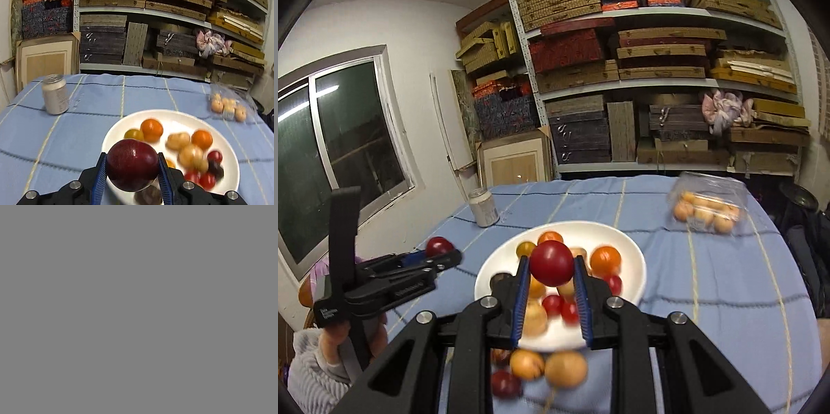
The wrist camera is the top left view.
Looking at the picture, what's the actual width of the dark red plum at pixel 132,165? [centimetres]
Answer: A grasp on the dark red plum at pixel 132,165 requires a jaw opening of about 3.7 centimetres.
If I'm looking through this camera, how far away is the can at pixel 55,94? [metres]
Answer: The can at pixel 55,94 is at a depth of 0.320 metres.
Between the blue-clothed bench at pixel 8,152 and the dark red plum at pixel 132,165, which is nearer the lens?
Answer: Measured from the camera, the closer of the dark red plum at pixel 132,165 and the blue-clothed bench at pixel 8,152 is the dark red plum.
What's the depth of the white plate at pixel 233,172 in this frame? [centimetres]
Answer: The white plate at pixel 233,172 has a depth from the camera of 22.2 centimetres.
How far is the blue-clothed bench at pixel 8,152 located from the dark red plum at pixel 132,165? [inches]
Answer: Taking depth into account, the blue-clothed bench at pixel 8,152 and the dark red plum at pixel 132,165 are 11.6 inches apart.
